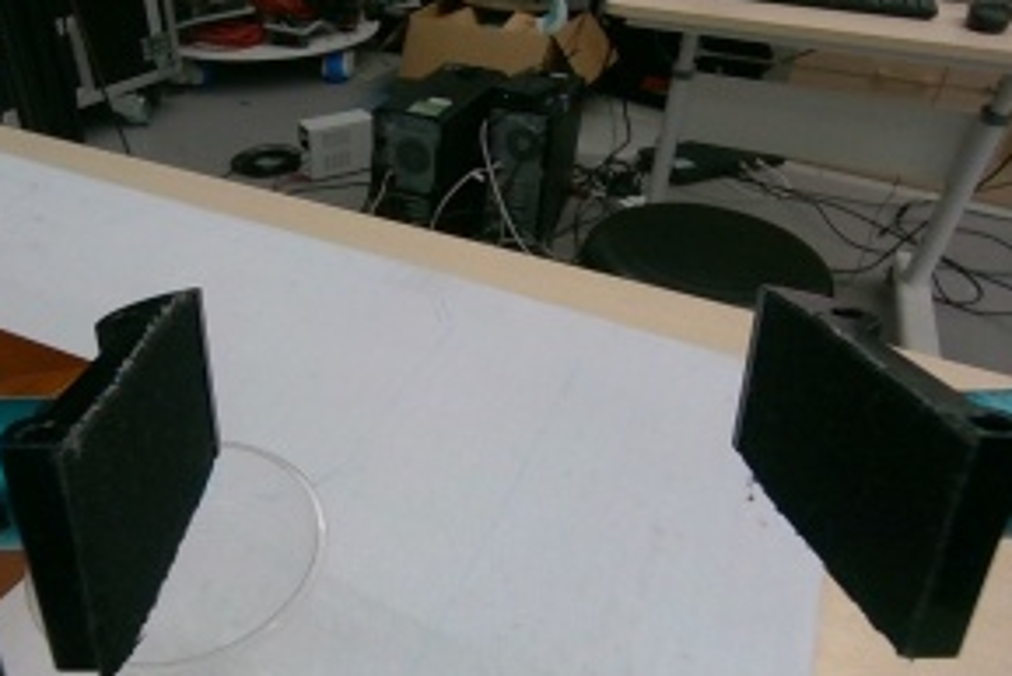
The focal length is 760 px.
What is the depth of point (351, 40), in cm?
294.6
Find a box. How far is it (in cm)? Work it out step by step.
Pixel: (474, 33)
Endpoints: (408, 37), (608, 41)
Apparent size = √((608 − 408)² + (41 − 37)²) = 200 px
Actual size ≈ 70.6 cm
Distance = focal length × actual size ÷ apparent size = 760 × 70.6 ÷ 200 = 268.3 cm
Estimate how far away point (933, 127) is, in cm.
156.0
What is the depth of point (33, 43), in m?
1.46
